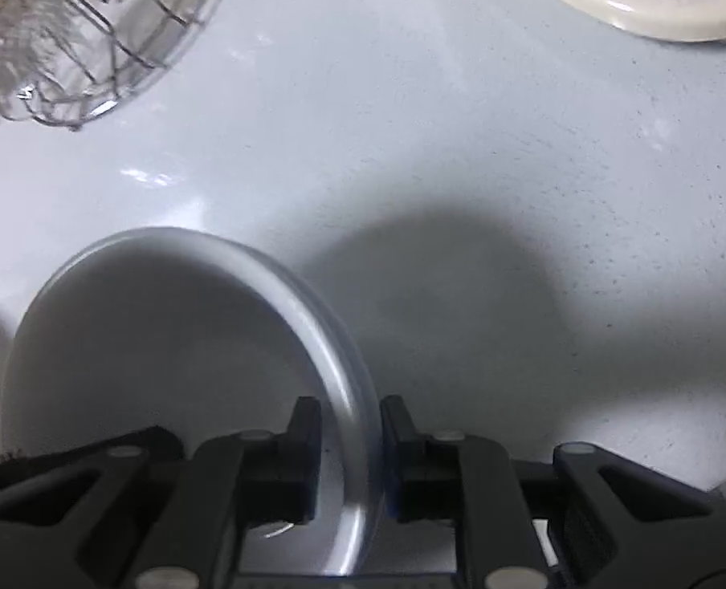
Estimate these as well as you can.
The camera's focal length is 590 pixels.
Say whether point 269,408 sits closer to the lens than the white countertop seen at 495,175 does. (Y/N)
Y
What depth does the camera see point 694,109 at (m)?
The depth is 0.194 m.
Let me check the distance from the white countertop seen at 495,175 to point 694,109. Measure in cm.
I get 8.4 cm.
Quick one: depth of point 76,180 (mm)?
Close to 310 mm.
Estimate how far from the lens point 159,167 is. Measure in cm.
About 28.5 cm.
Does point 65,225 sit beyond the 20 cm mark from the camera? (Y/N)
Y
